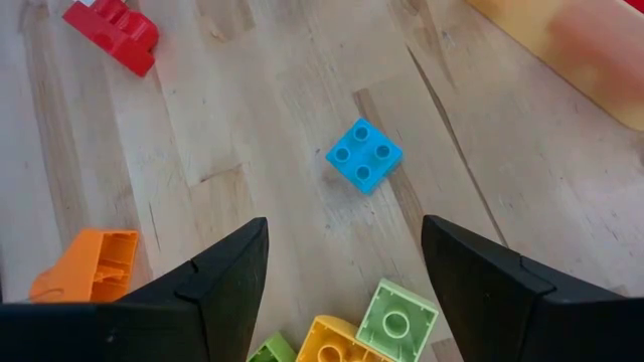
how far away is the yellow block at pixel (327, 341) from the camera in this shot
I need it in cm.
17.6 centimetres
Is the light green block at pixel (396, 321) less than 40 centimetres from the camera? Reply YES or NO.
YES
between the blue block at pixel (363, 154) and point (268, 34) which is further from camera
point (268, 34)
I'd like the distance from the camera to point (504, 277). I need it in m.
0.066 metres
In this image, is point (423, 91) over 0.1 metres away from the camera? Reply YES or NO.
YES
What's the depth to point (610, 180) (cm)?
17.1 centimetres
